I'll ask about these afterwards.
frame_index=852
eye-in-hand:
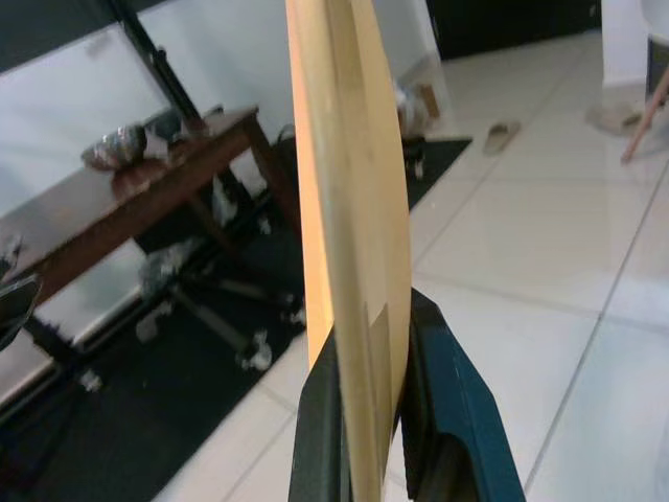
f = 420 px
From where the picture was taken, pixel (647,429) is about 27.8 inches away.
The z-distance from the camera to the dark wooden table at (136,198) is 30.9 inches.
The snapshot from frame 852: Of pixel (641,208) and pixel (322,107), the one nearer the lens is pixel (322,107).
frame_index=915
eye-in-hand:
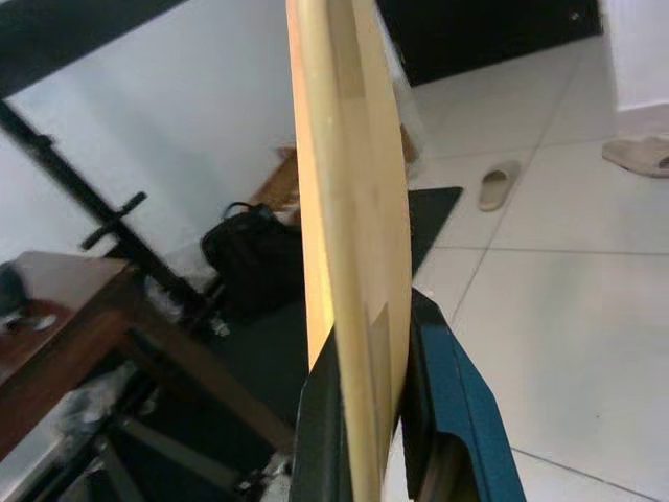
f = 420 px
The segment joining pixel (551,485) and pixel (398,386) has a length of 31.0 inches.
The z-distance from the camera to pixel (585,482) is 26.2 inches.
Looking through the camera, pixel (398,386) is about 2.9 inches away.
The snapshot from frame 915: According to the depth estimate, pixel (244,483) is 32.7 inches from the camera.
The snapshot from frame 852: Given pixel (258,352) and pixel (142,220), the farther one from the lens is pixel (258,352).
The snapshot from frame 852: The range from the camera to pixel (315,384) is 2.9 inches.
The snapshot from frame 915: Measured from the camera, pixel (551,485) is 26.9 inches away.
